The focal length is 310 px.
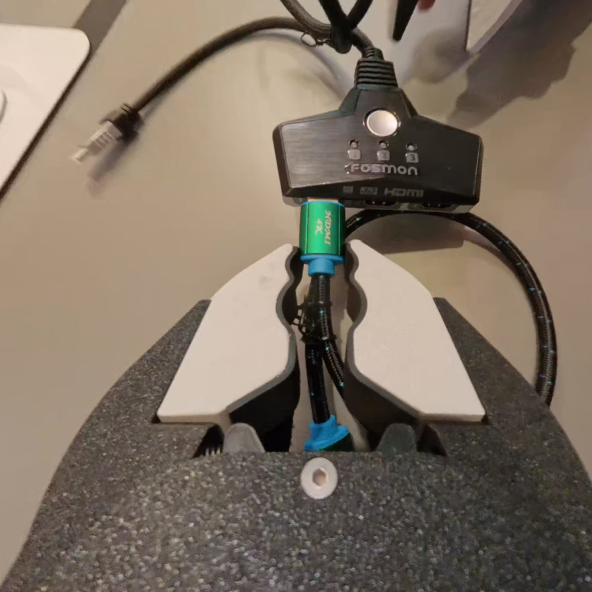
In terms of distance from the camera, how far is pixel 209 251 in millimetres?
197

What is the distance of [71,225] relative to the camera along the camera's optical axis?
230mm

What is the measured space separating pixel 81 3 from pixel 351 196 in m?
0.38

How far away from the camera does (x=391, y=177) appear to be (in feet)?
0.41

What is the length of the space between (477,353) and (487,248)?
0.348 feet

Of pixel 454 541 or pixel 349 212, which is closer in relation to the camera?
pixel 454 541

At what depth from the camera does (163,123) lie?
0.23 meters

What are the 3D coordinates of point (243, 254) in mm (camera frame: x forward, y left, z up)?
(190, 31, 27)

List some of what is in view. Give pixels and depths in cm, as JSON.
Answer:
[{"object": "beige table", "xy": [154, 260], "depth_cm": 20.5}, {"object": "green plug", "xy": [321, 228], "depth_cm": 12.5}, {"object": "black switch box", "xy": [377, 157], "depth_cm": 12.8}]

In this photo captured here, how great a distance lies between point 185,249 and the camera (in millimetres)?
201

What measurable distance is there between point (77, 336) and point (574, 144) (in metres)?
0.32

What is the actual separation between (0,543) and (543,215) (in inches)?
13.22

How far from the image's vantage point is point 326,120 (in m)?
0.13

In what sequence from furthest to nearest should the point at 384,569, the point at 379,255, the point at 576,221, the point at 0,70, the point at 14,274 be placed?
the point at 0,70
the point at 14,274
the point at 576,221
the point at 379,255
the point at 384,569

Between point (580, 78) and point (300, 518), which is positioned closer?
point (300, 518)

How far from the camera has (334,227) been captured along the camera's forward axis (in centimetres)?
12.6

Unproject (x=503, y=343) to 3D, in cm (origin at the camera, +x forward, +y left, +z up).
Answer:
(14.4, -10.1, -2.2)

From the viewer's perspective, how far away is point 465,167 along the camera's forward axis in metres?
0.13
